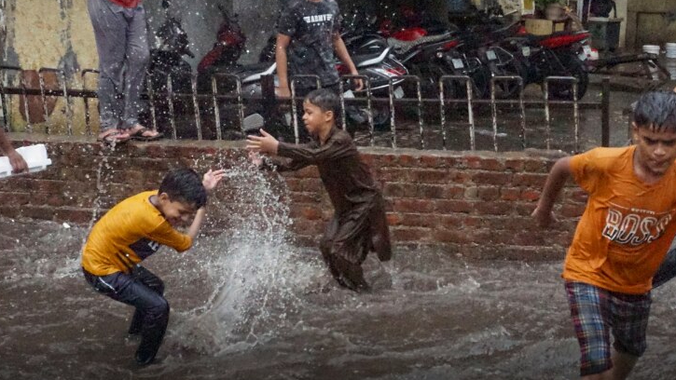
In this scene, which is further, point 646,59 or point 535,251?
point 646,59

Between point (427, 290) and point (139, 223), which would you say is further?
point (427, 290)

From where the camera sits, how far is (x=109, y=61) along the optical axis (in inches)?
298

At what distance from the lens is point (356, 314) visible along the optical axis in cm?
626

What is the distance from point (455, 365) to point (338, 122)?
2.42 meters

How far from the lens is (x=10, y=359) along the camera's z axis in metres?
5.44

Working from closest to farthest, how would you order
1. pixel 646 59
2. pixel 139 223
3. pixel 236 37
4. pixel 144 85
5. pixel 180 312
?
pixel 139 223 < pixel 180 312 < pixel 144 85 < pixel 236 37 < pixel 646 59

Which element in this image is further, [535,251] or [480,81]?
[480,81]

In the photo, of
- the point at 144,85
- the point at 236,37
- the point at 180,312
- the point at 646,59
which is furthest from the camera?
the point at 646,59

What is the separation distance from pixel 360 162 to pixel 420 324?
95 centimetres

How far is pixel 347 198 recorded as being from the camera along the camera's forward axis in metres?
6.40

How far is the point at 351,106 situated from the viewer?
10089 millimetres

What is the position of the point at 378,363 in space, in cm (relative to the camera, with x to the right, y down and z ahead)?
(19, 83, 544)

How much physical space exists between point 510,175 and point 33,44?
476 cm

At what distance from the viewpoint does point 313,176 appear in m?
7.48

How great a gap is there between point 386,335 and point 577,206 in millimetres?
1847

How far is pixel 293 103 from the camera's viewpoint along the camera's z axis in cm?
743

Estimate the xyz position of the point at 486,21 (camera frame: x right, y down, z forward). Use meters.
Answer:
(2.09, -2.38, 16.06)

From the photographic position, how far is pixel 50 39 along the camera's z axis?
1002 cm

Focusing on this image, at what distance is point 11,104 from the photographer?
374 inches

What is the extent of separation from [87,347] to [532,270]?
289 cm

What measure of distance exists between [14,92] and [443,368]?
399 cm

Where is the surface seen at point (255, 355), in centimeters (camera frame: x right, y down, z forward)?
(-40, 80, 556)
